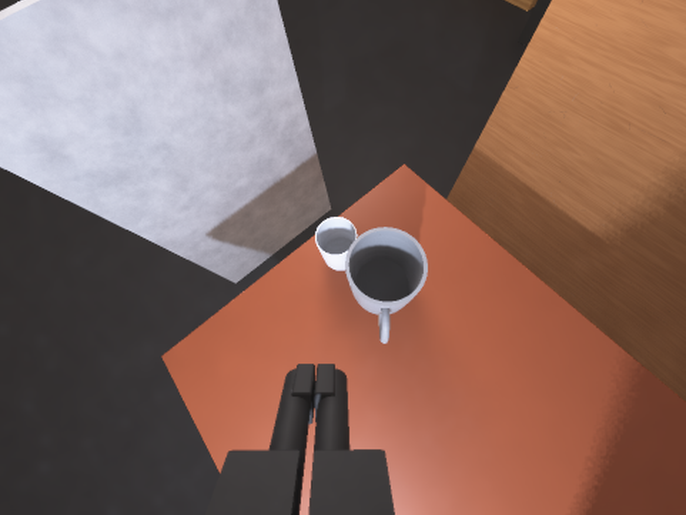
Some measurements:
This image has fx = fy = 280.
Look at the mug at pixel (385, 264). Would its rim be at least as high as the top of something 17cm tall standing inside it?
No
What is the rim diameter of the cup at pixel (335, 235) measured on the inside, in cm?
5
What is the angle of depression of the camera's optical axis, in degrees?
72
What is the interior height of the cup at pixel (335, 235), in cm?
7
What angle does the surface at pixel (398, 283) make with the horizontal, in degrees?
1
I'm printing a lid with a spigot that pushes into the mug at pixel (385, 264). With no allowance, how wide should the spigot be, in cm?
9
